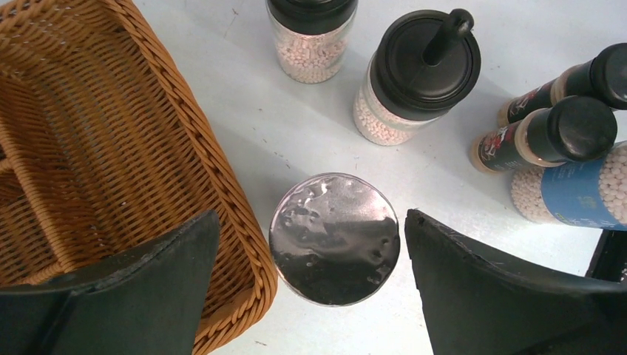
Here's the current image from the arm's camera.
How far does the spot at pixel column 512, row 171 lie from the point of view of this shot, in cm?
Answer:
29.1 cm
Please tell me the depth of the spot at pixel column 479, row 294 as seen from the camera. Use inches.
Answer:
3.2 in
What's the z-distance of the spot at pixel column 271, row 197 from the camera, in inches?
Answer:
11.2 in
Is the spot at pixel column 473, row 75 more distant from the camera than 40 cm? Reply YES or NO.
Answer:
NO
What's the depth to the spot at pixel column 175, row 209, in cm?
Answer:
27.6 cm
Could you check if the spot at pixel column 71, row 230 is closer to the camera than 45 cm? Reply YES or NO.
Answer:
YES
